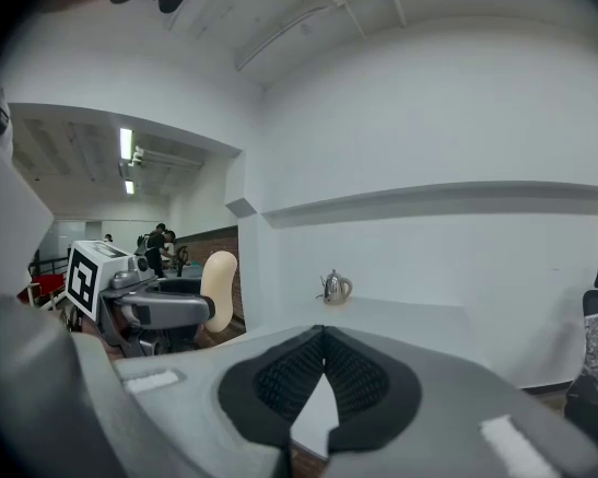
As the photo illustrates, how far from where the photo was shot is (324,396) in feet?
1.112

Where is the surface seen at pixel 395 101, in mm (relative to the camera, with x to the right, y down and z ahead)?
(591, -916, 793)

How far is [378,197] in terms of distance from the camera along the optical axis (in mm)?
1026

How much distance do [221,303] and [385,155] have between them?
107.6cm

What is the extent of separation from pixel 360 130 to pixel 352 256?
2.909 feet

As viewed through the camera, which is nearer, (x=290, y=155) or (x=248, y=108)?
(x=290, y=155)

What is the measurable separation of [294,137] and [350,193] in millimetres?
781

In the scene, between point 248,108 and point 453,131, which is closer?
point 453,131

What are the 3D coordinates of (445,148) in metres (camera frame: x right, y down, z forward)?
(0.774, -0.511, 0.632)

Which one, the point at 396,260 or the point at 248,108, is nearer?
the point at 396,260

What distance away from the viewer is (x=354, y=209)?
45.03 inches

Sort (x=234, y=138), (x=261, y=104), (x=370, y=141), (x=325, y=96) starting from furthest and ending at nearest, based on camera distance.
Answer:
(x=261, y=104), (x=234, y=138), (x=325, y=96), (x=370, y=141)

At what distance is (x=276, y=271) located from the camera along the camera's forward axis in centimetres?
169.3

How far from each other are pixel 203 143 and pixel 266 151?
1.976 ft

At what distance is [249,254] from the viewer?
5.524 feet

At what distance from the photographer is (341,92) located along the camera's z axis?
1.044m

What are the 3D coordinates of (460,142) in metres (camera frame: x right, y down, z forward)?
(0.845, -0.540, 0.572)

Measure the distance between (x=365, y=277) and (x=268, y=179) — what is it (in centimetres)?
122.4

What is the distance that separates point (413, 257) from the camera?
88.3 centimetres

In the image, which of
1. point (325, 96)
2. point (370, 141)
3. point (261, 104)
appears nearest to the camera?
point (370, 141)

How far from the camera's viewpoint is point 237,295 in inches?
90.34

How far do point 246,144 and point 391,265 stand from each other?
5.619 ft

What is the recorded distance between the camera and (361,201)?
1.110 meters
